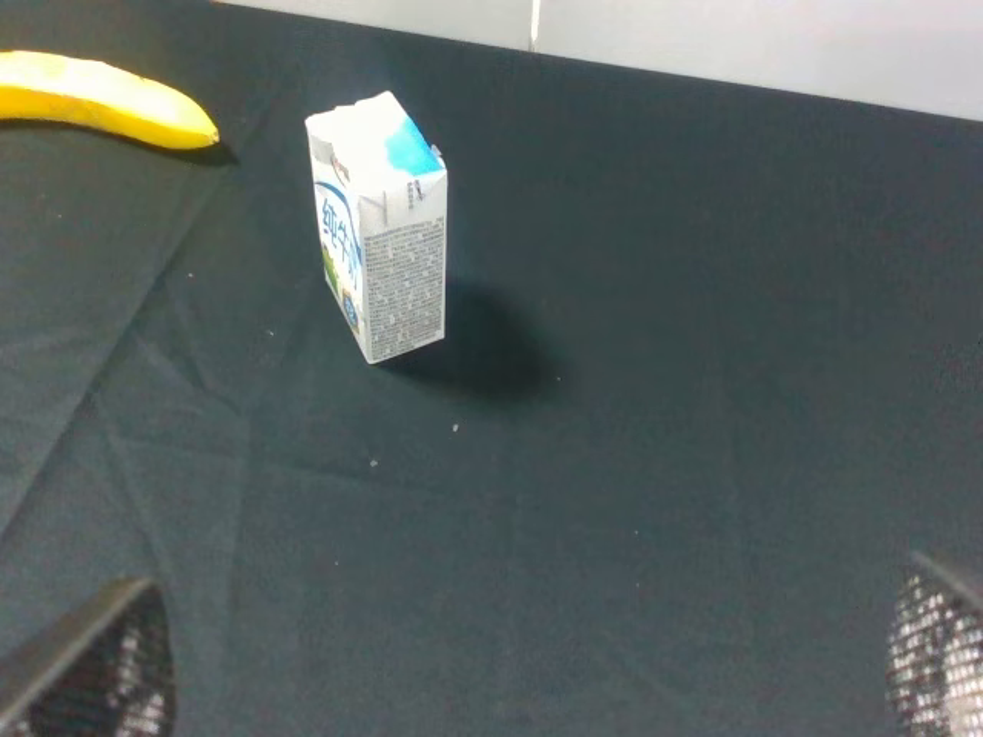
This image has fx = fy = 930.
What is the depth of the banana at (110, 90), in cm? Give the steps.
Physical size ~ 3.8 cm
Opposite edges: (103, 131), (115, 67)
Size in the image = sqrt((115 - 103)**2 + (131 - 67)**2) = 65 px
Distance from the camera = focal length * physical size / size in the image = 930 * 3.8 / 65 = 54.4 cm
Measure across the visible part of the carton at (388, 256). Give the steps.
Physical size ~ 12.4 cm
Opposite edges: (370, 97), (400, 355)
Size in the image = sqrt((400 - 370)**2 + (355 - 97)**2) = 260 px
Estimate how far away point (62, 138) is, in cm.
55.7
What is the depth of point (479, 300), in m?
0.503
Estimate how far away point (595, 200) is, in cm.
56.3
